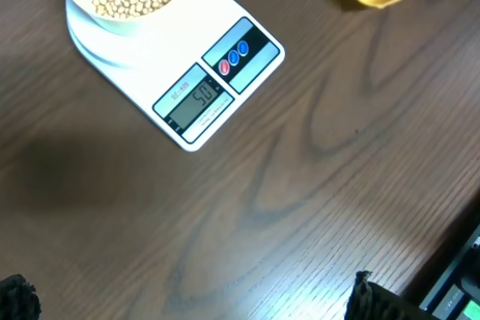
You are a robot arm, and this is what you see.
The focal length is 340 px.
Please estimate the fingertips' distance from the white scale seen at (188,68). Report lengths in cm.

28.9

